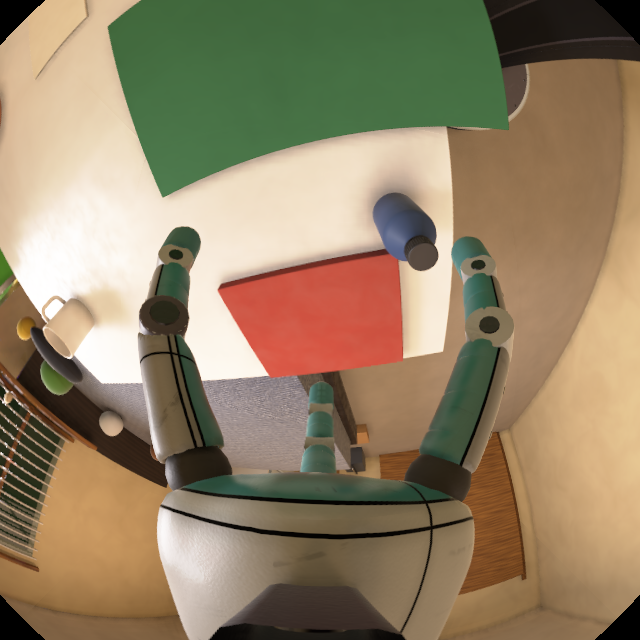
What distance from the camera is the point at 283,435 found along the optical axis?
51.87 inches

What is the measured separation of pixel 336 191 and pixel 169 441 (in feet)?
0.966

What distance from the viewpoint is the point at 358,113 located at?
0.198 meters

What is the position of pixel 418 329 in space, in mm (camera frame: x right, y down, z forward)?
(169, 16, 413)

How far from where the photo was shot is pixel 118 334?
18.26 inches

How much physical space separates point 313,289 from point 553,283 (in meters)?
1.647

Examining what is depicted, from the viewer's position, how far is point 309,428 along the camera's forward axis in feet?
0.423

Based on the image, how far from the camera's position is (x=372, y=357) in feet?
1.436

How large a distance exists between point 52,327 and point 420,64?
738mm

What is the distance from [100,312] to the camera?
0.420m

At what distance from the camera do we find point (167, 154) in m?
0.221

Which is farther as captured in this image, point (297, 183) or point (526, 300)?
point (526, 300)

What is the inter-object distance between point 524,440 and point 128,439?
4291mm

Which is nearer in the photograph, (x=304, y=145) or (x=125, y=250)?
(x=304, y=145)

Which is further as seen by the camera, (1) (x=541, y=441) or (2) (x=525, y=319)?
(1) (x=541, y=441)

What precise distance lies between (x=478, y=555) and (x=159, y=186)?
11.675ft

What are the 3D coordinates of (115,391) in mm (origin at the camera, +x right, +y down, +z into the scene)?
(-1301, 455, 1204)

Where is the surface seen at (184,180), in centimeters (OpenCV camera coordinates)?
(-16.5, -17.0, 24.6)

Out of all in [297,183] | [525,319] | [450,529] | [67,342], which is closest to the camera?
[450,529]

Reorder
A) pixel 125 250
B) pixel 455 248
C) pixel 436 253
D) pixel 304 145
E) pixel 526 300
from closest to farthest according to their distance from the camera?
1. pixel 455 248
2. pixel 436 253
3. pixel 304 145
4. pixel 125 250
5. pixel 526 300

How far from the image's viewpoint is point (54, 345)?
0.361 m

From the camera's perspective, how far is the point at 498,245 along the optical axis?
99.9cm

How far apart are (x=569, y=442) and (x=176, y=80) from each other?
3002 millimetres
